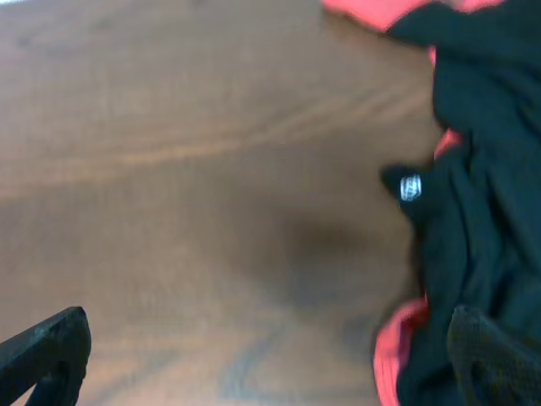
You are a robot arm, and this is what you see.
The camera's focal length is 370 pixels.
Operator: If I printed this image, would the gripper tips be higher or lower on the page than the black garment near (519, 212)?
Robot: The gripper tips are lower in the image.
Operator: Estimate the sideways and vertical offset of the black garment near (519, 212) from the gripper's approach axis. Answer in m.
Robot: Move 0.187 m right and 0.049 m down.
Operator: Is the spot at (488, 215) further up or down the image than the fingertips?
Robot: The spot at (488, 215) is further up in the image.
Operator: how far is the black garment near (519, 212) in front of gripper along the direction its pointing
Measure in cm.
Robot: Around 17.2 cm to go.
